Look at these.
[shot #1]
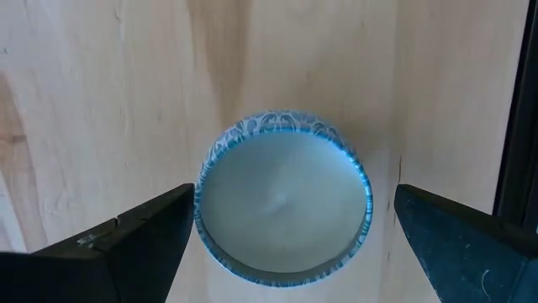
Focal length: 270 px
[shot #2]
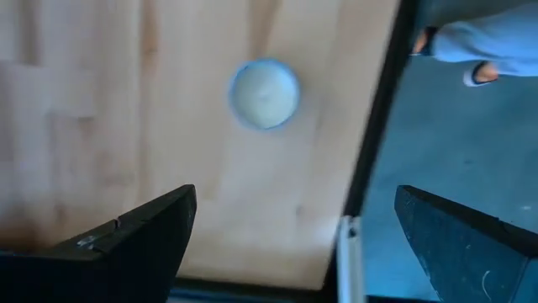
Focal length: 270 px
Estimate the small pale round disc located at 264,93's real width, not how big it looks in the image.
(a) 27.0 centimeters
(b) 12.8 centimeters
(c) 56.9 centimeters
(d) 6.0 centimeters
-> (d)
